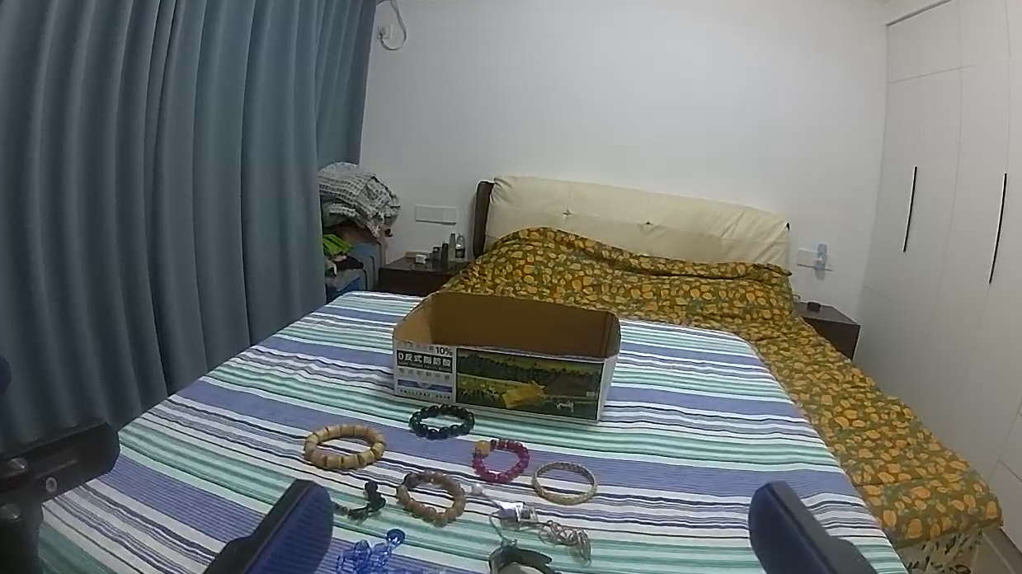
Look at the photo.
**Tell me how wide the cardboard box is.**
About 28.0 centimeters.

